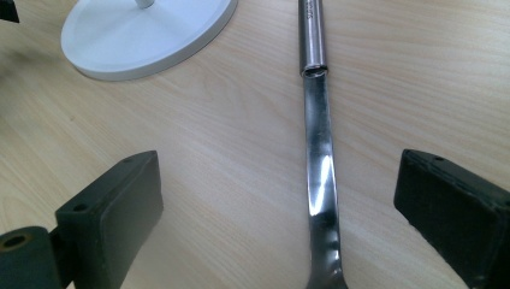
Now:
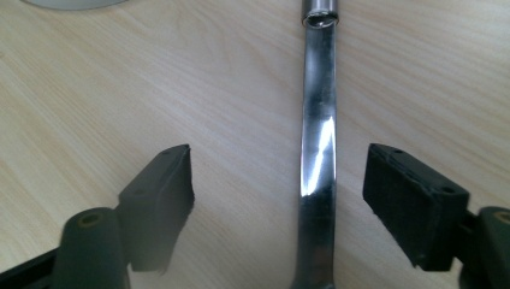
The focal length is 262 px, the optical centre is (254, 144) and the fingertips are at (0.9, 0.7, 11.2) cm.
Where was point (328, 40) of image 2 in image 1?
[322, 86]
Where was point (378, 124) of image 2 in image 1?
[369, 147]
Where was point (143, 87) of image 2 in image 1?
[181, 133]
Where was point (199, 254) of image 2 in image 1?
[229, 260]
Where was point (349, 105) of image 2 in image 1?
[344, 134]
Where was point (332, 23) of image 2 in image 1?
[323, 73]
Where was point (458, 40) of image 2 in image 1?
[440, 79]
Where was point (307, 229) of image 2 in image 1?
[318, 235]
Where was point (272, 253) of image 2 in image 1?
[290, 257]
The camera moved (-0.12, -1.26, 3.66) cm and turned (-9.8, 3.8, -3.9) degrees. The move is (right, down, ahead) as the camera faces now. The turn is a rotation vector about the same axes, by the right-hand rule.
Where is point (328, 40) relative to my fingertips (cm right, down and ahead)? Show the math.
Match in image 1: (322, 86)
Lens distortion: small
Without the rotation = (322, 86) rotated by (9.8, -3.8, 3.9) degrees = (312, 42)
Disparity in x = 312 - 328 = -16 px
Pixels from centre = 312 - 254 = 58 px
Depth = (focal length × move right - pixels from centre × move ahead) / disparity = (262 × (-0.12) - 58 × 3.66) / (-16) = (-31.44 - 212.28) / (-16) = -243.72 / (-16) = 15.2 cm
Right of the camera = (x - centre x) × depth / focal length = (328 - 254) × 15.2 / 262 = 4.3 cm
Down from the camera = (y - centre y) × depth / focal length = (40 - 144) × 15.2 / 262 = -6.0 cm
From the fingertips = (right, down, depth) - fingertips = (4.3, -6.0, 15.2) - (0.9, 0.7, 11.2) = (3.4, -6.7, 4.0) cm
Between the fingers? no
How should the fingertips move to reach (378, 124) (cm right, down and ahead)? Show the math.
Match in image 1: (369, 147)
Lens distortion: small
Without the rotation = (369, 147) rotated by (9.8, -3.8, 3.9) degrees = (351, 110)
Disparity in x = 351 - 378 = -27 px
Pixels from centre = 351 - 254 = 97 px
Depth = (focal length × move right - pixels from centre × move ahead) / disparity = (262 × (-0.12) - 97 × 3.66) / (-27) = (-31.44 - 355.02) / (-27) = -386.46 / (-27) = 14.3 cm
Right of the camera = (x - centre x) × depth / focal length = (378 - 254) × 14.3 / 262 = 6.8 cm
Down from the camera = (y - centre y) × depth / focal length = (124 - 144) × 14.3 / 262 = -1.1 cm
From the fingertips = (right, down, depth) - fingertips = (6.8, -1.1, 14.3) - (0.9, 0.7, 11.2) = (5.9, -1.8, 3.1) cm
Between the fingers? no
